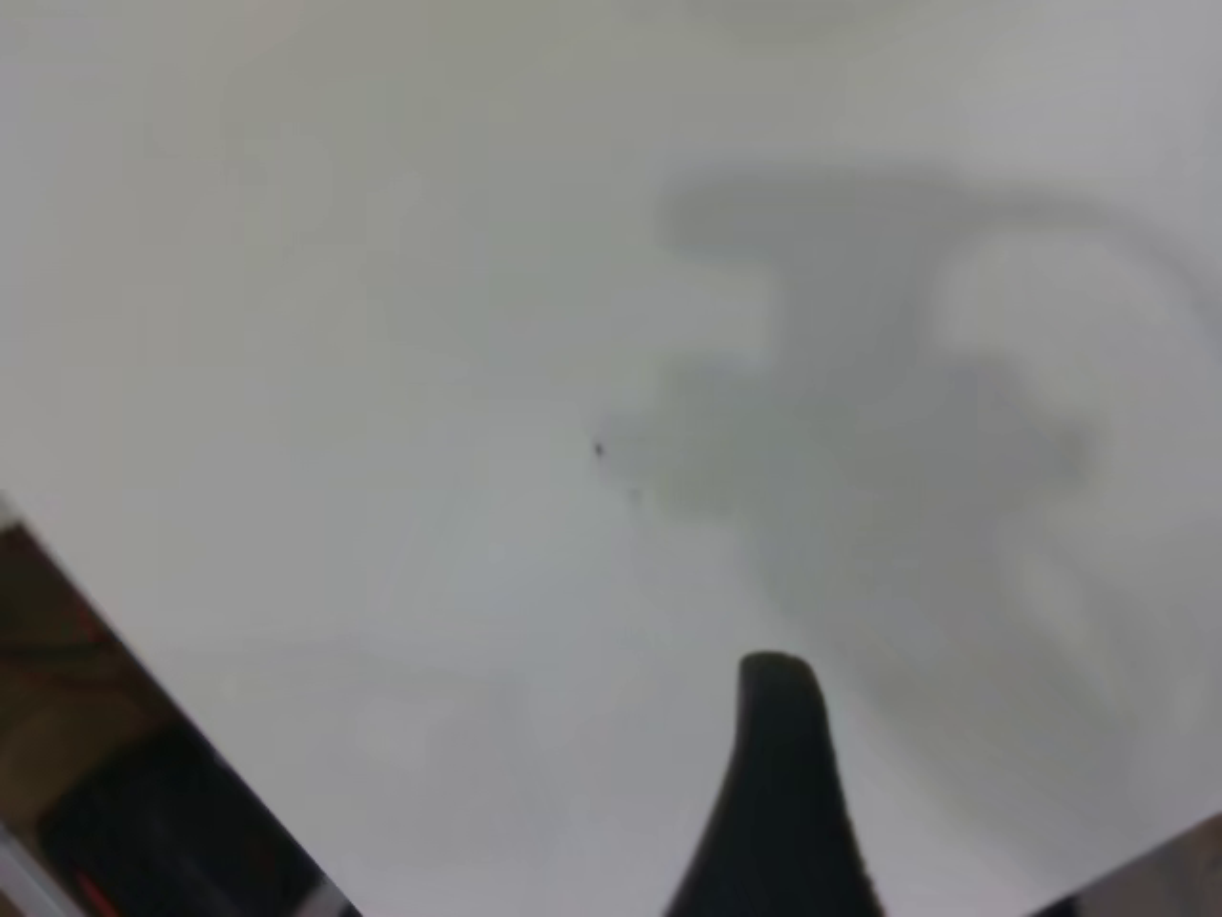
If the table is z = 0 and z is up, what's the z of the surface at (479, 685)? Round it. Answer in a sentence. Its height is 0 centimeters.
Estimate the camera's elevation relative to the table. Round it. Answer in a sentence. The camera is at 41 centimeters.
